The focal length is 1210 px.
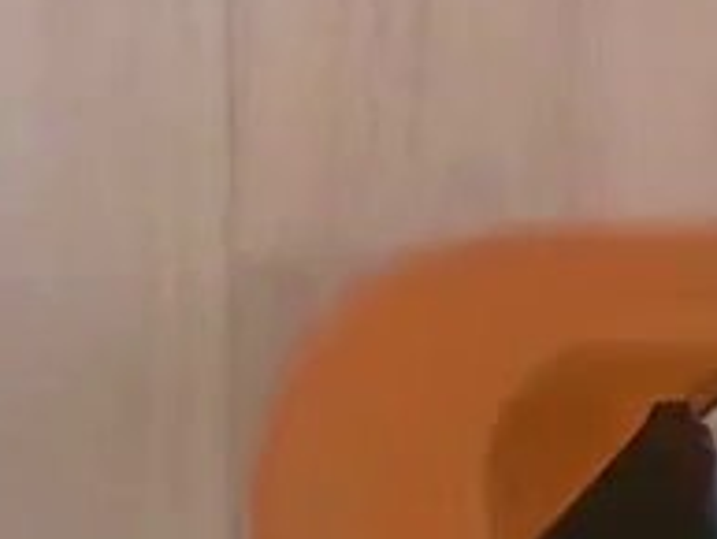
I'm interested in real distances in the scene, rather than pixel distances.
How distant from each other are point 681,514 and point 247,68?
0.313ft

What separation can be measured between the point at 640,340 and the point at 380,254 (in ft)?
0.11

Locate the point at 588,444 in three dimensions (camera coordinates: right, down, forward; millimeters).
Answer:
(29, 22, 148)

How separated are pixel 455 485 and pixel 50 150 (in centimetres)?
6.5

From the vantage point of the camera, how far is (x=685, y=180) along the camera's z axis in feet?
0.48

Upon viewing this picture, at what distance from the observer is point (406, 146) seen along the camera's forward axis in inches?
6.11

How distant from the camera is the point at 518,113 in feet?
0.50

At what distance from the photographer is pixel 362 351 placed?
0.15 metres

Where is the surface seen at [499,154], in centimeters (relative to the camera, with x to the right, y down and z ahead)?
(1.8, -1.5, 15.3)

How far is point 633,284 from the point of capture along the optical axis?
148mm

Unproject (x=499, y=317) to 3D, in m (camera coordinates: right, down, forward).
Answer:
(0.018, 0.006, 0.151)

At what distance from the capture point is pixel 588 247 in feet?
0.49

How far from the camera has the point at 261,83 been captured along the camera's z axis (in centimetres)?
15.9

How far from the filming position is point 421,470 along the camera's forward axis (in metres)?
0.15

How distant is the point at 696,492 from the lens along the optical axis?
8.6 cm
